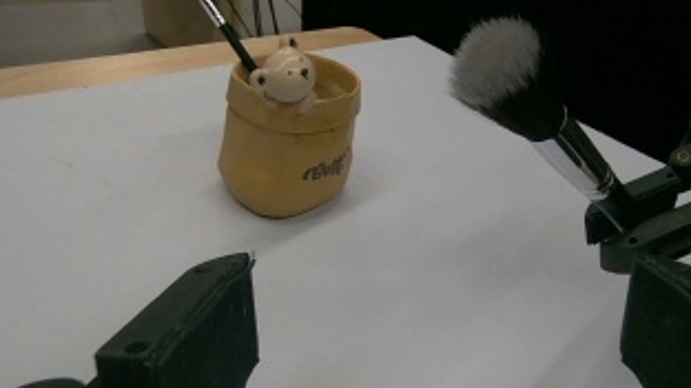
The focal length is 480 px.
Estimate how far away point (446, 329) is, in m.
0.263
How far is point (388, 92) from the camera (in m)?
0.481
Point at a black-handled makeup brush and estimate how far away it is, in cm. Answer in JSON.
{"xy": [506, 80], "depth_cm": 11.3}
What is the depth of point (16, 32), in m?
1.699
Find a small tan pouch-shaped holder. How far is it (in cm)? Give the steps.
Pixel: (284, 162)
Edges: (227, 126), (350, 143)
Size in the image = √((350 - 227)² + (143 - 126)²) = 124 px
Actual size ≈ 7.3 cm
Depth = focal length × actual size / size in the image = 480 × 7.3 / 124 = 28.3 cm
